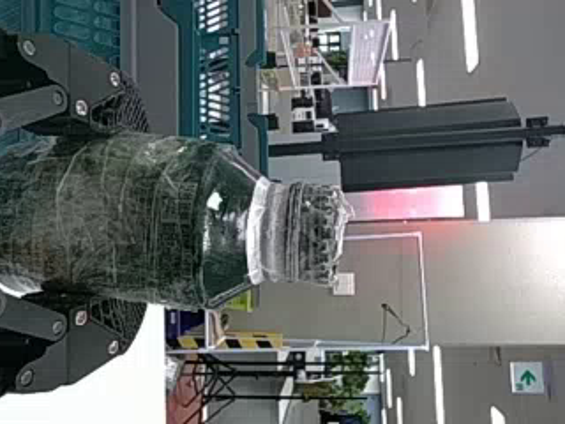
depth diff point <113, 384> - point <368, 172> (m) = -0.98
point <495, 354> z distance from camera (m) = 3.12
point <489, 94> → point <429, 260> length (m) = 2.30
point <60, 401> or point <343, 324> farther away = point <343, 324>
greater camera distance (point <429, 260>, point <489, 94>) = point <489, 94>
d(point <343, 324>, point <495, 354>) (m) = 1.79
